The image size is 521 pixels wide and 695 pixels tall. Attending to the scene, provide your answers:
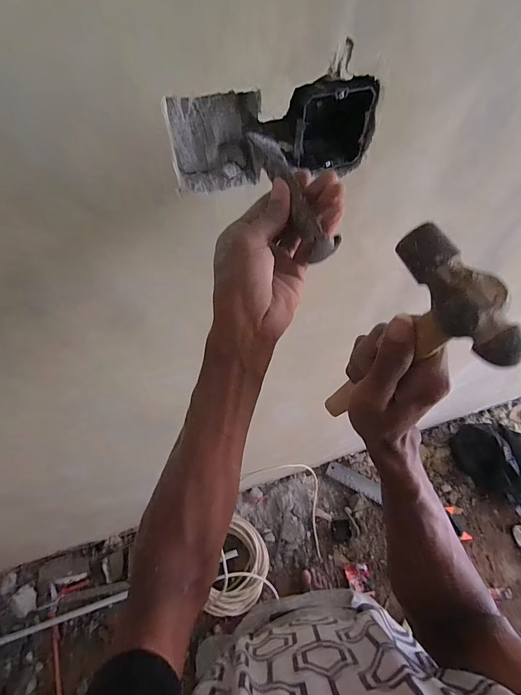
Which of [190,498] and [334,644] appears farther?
[334,644]

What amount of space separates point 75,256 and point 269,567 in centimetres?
127.8

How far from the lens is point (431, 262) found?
0.188 meters

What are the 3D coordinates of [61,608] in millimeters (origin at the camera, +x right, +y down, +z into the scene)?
(-673, 882, 1163)

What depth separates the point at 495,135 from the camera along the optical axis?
36.1 cm

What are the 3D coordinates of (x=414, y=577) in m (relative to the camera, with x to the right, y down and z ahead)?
(0.146, 0.219, 0.328)

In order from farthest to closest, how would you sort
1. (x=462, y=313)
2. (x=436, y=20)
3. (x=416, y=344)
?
1. (x=436, y=20)
2. (x=416, y=344)
3. (x=462, y=313)

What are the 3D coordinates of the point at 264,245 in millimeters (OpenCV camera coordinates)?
(3, -74, 250)

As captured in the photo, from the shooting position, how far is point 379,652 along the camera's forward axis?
305 mm

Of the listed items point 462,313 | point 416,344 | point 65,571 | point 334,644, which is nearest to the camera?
point 462,313

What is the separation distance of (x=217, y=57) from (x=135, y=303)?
0.253 meters

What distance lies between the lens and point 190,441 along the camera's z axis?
11.11 inches

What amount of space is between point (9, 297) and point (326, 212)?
0.314 metres

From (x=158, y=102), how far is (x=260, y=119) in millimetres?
81

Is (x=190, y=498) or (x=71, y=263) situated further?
(x=71, y=263)

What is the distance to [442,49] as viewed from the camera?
276 mm

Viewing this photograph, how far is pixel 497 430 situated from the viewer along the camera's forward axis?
1.345 meters

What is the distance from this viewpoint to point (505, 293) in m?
0.175

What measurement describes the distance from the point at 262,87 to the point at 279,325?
0.597ft

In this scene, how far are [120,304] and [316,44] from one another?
12.10 inches

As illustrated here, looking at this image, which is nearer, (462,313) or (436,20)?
(462,313)

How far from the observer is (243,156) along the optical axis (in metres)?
0.316

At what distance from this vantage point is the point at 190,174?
31.6 centimetres
